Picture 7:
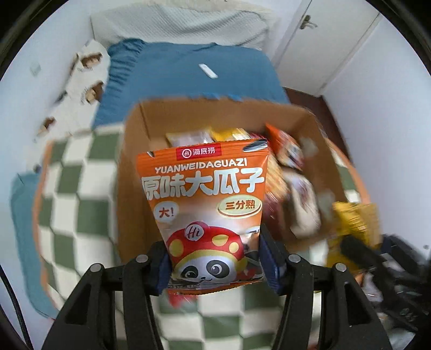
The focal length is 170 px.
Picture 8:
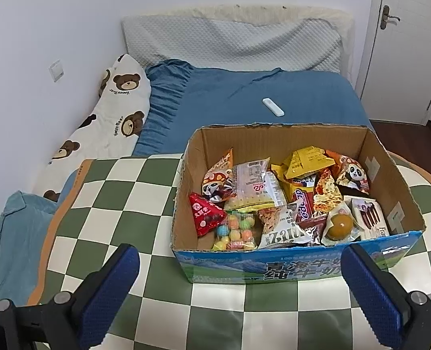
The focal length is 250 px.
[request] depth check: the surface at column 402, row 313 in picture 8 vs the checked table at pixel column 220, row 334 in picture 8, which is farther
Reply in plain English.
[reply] Looks like the checked table at pixel column 220, row 334 in picture 8.
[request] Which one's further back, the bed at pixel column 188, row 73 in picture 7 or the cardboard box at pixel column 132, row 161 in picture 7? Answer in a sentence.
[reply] The bed is the farther one.
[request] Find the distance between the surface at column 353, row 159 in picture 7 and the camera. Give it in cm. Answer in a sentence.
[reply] I'd say 135.9cm.
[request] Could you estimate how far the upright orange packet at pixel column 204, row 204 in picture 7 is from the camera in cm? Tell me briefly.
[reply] Approximately 8.8cm.
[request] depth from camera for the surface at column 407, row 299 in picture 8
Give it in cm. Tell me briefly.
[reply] Depth: 5.5cm.
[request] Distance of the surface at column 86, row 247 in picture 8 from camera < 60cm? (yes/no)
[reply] yes
